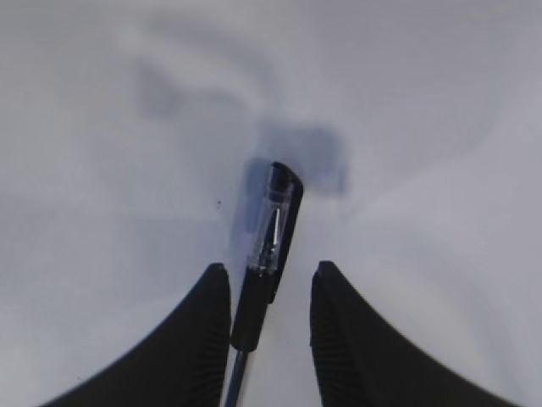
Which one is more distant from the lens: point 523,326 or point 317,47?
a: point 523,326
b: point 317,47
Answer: a
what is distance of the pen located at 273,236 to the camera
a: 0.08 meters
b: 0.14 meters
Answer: b
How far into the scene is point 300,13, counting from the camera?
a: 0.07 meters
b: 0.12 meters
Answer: b
